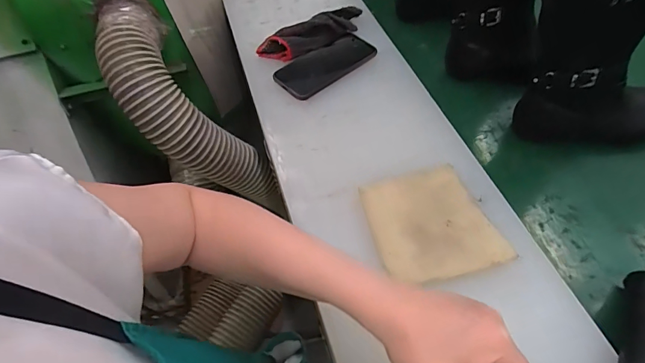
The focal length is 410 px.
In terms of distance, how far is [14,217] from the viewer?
18.9cm

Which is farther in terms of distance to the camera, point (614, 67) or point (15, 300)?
point (614, 67)

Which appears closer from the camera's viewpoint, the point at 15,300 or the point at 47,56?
the point at 15,300

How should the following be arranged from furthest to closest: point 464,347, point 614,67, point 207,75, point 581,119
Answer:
1. point 207,75
2. point 581,119
3. point 614,67
4. point 464,347

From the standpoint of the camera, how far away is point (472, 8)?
58.8cm

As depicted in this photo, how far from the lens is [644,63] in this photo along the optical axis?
646 mm

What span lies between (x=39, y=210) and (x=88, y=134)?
2.684 ft

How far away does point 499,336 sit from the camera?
0.884 feet

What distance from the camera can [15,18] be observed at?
2.690 feet

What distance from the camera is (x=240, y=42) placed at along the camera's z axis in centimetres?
72.6

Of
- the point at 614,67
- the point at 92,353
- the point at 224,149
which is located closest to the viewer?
the point at 92,353

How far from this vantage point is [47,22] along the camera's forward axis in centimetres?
84.3

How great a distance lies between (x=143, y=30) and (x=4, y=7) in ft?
0.995

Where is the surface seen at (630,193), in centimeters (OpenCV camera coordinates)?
(40.5, 1.5, 53.8)

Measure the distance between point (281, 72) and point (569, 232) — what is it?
1.490ft

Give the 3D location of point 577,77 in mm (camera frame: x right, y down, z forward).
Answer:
(314, -129, 504)

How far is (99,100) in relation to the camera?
0.870 m

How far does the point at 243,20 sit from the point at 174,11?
218 millimetres

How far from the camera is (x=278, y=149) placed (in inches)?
21.40

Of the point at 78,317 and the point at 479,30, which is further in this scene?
the point at 479,30

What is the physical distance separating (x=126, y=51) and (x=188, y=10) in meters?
0.195

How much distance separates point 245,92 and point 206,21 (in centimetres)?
16.6

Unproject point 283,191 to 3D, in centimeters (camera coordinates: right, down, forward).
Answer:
(-4.7, 1.2, 50.0)
